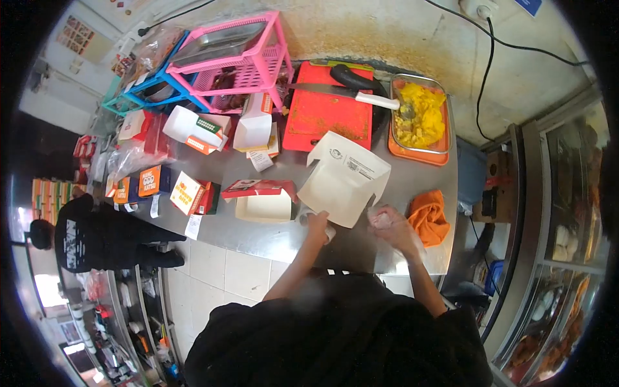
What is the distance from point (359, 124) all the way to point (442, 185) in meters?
0.347

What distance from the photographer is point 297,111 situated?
565 millimetres

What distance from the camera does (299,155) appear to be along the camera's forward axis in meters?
0.693

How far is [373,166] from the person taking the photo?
1.511 feet

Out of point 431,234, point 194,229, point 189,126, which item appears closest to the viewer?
point 431,234

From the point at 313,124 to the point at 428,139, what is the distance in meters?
0.372

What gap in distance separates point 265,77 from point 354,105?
0.270m

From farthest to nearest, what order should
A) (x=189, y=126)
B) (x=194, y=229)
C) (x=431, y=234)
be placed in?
(x=194, y=229) > (x=189, y=126) > (x=431, y=234)

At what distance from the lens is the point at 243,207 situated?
0.628 m

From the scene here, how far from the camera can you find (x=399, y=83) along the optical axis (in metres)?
0.578

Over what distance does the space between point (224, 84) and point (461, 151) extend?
1200 millimetres

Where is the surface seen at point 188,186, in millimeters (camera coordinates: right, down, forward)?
(-383, -19, 545)

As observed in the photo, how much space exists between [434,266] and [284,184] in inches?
21.87

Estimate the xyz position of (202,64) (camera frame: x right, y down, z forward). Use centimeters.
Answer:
(-27.0, -32.2, 36.9)

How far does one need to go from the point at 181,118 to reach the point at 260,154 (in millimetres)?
347

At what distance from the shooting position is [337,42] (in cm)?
47.9

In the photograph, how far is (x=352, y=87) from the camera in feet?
1.710

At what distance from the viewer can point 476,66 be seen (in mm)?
368

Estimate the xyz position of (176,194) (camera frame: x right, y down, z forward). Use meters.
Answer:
(-0.438, 0.004, 0.551)

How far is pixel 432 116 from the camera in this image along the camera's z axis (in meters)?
0.524

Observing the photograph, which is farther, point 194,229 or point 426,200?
point 194,229

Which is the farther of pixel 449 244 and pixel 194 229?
pixel 194 229

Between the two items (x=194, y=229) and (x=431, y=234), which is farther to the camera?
(x=194, y=229)
